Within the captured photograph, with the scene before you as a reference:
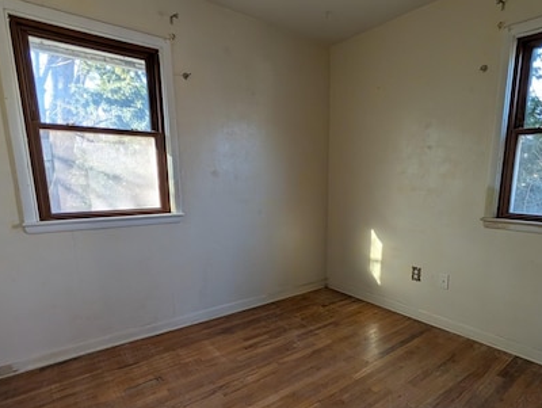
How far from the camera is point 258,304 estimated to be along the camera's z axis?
3.19 meters

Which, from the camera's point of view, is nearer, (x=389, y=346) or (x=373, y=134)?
(x=389, y=346)

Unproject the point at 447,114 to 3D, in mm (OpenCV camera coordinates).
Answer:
(1366, -670, 2517)

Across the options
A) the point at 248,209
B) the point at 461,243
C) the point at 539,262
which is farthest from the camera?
the point at 248,209

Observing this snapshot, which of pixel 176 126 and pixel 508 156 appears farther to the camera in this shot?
pixel 176 126

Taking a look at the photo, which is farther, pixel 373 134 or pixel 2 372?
pixel 373 134

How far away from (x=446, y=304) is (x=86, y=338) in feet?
9.03

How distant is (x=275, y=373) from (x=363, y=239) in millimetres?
1684

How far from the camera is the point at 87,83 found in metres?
2.43

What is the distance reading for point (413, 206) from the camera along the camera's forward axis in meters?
2.78

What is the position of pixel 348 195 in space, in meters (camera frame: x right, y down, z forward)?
(0.82, -0.07, 3.40)

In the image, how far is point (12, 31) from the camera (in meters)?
2.18

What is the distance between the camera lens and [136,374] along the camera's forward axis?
6.93 ft

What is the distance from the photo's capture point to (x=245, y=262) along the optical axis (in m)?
3.12

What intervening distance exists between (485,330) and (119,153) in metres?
2.99

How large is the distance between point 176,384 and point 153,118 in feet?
6.19

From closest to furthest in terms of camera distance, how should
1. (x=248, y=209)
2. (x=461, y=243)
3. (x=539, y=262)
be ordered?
1. (x=539, y=262)
2. (x=461, y=243)
3. (x=248, y=209)

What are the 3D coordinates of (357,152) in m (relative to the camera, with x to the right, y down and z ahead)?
(0.87, -0.49, 3.29)

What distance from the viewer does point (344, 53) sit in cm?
338

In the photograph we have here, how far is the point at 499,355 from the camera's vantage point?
6.90 feet

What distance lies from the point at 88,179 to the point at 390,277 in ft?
8.44

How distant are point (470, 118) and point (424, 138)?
372mm

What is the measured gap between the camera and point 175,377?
206 centimetres
